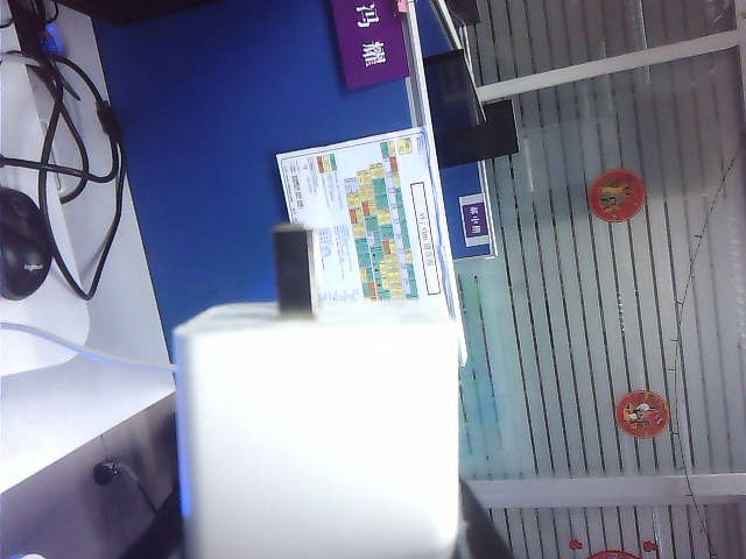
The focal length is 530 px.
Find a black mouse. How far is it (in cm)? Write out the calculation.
Position in the image: (25, 241)
Opposite edges: (26, 195), (26, 296)
Apparent span = 296 - 195 = 101 px
Physical span ≈ 9.3 cm
Distance = focal length · physical span / apparent span = 530 · 9.3 / 101 = 48.8 cm
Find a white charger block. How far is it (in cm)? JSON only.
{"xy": [317, 422], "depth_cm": 8.5}
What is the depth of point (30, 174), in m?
0.54
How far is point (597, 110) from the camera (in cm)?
156.8
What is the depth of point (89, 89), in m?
0.63
